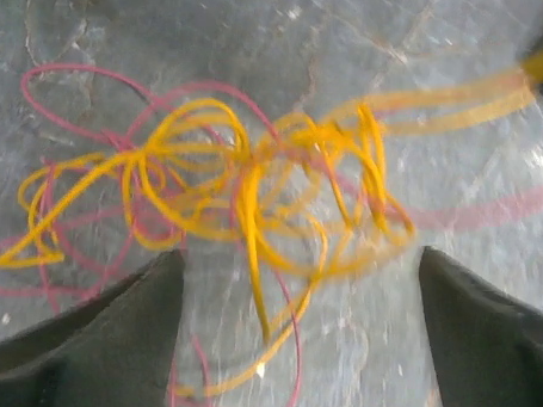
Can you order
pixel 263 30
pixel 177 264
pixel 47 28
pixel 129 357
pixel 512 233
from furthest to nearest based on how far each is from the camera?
pixel 512 233
pixel 263 30
pixel 47 28
pixel 177 264
pixel 129 357

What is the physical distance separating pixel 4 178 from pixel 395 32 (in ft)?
0.560

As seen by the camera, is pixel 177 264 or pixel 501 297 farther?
pixel 177 264

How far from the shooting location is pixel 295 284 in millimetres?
218

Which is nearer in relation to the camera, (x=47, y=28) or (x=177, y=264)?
(x=177, y=264)

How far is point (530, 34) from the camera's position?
253 mm

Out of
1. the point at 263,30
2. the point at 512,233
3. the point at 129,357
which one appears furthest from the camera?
the point at 512,233

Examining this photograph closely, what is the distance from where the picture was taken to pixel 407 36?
9.13 inches

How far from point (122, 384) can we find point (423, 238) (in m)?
0.168

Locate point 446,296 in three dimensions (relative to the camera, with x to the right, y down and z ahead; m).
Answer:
(0.042, 0.022, 0.120)

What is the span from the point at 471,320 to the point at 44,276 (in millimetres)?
151

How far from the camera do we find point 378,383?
23.0 cm

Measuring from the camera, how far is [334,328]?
0.223 meters

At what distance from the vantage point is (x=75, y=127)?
0.631 ft

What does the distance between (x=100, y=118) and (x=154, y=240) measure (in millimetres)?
50

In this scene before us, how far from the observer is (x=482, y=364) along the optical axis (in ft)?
0.312

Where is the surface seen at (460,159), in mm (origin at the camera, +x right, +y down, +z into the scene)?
(91, -21, 241)

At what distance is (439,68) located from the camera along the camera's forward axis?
23.7cm

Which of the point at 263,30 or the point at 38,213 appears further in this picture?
the point at 263,30

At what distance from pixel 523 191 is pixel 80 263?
0.208m

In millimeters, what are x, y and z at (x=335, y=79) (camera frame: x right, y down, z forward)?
(28, -54, 222)

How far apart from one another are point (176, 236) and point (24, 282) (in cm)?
5.5

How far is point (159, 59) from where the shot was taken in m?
0.201
